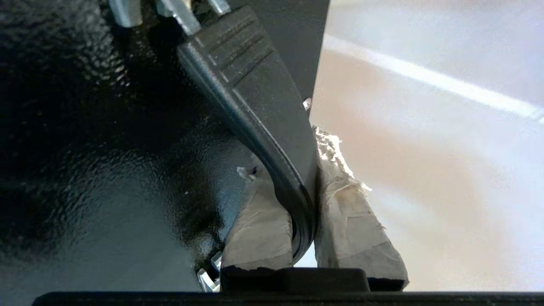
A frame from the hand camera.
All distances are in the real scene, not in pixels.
The Euclidean distance from the spot at pixel (527, 119) to the spot at pixel (447, 148) measures 4 inches.
The camera sees the spot at pixel (341, 37) at a depth of 16 inches.
Of the spot at pixel (439, 37) and the spot at pixel (393, 158), the one with the larger depth is the spot at pixel (393, 158).
The camera sees the spot at pixel (527, 119) at a depth of 14 inches.
The camera sees the spot at pixel (444, 95) at a depth of 16 inches.
The estimated depth of the spot at pixel (447, 148) from the camera is 15 inches.
